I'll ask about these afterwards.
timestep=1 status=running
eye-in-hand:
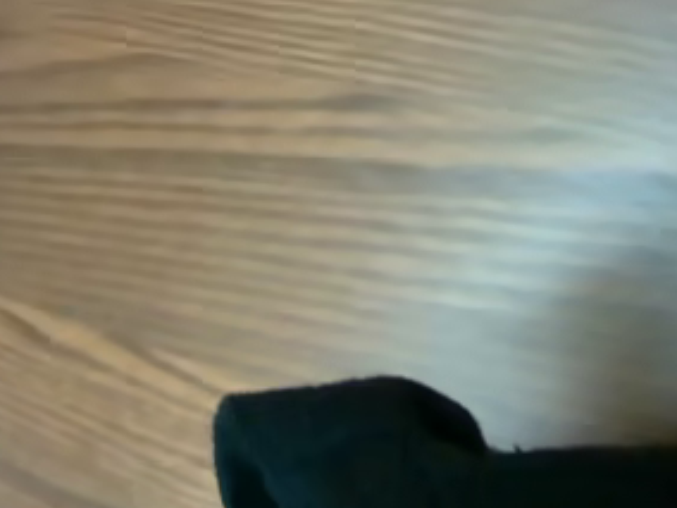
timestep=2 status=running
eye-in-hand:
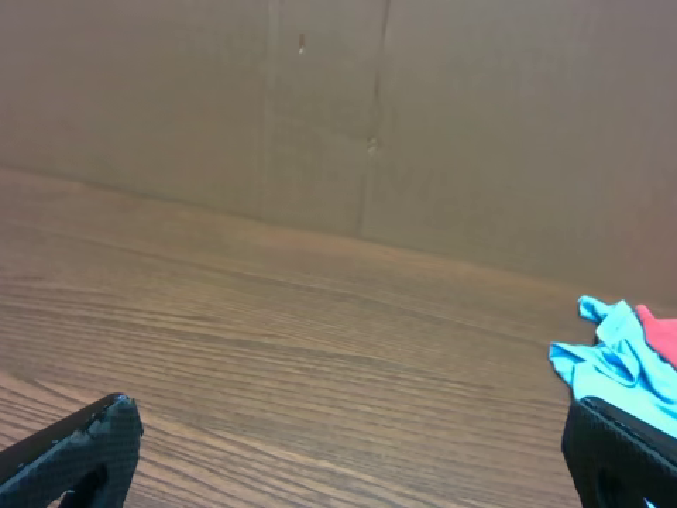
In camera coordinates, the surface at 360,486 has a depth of 11.5 in.
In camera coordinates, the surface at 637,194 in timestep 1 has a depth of 10.3 in.
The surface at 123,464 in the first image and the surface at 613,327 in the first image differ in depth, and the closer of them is the surface at 613,327 in the first image.
